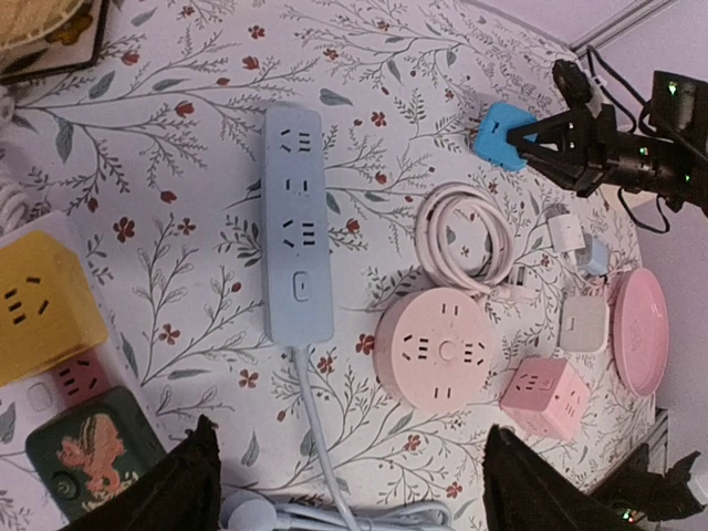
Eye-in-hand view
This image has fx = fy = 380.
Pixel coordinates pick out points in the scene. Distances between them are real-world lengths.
Determine the distance from the spot at pixel column 201, row 22 to the spot at pixel column 381, row 262.
=> 27.1 centimeters.
Please report the distance between the lens and the spot at pixel column 52, row 54.
=> 20.5 centimeters.
What's the z-distance of the spot at pixel column 381, row 262 from the camera?
=> 30.5 centimeters.
How far is the spot at pixel column 246, row 493 from me, looking through this camera?
=> 20.5 centimeters.
